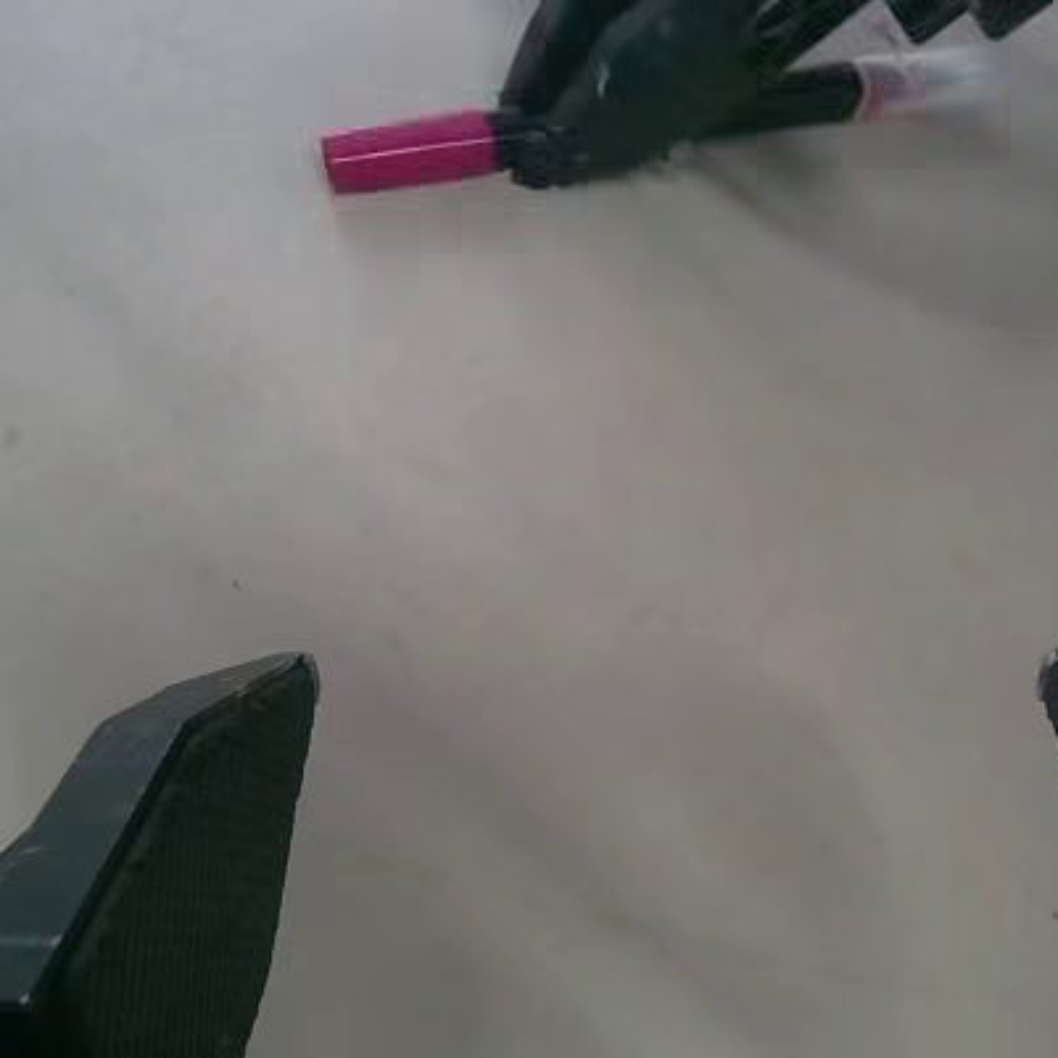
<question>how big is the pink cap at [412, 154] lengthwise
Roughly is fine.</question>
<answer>32mm.</answer>
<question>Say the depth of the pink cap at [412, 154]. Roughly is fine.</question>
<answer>182mm.</answer>
